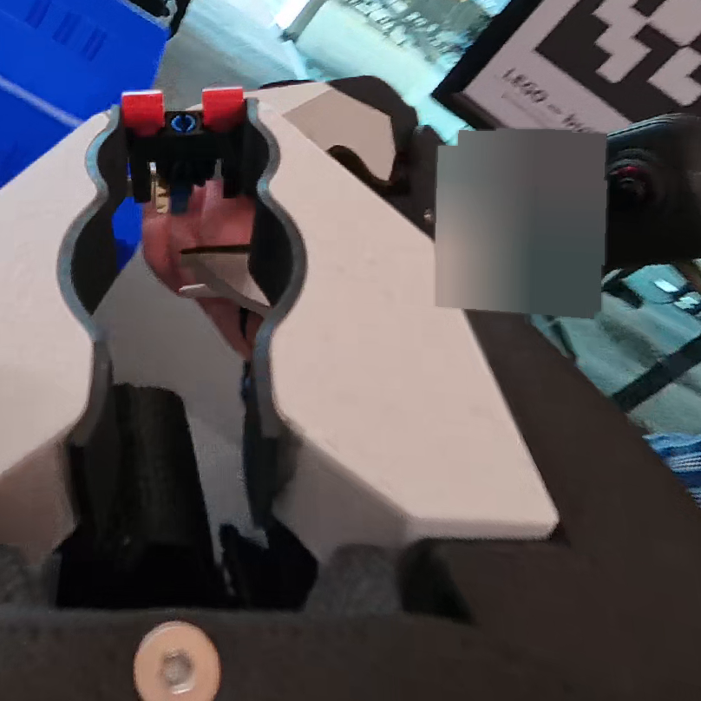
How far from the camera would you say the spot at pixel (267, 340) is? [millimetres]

83 mm or so.

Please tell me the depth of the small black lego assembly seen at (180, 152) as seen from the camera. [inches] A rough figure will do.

I'd estimate 5 in.

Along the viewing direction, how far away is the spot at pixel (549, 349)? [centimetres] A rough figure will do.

The depth is 9 cm.

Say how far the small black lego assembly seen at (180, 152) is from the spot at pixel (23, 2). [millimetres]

Best guess: 410 mm.

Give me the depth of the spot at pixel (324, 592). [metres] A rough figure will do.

It's 0.06 m away.

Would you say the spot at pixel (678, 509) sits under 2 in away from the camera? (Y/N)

N

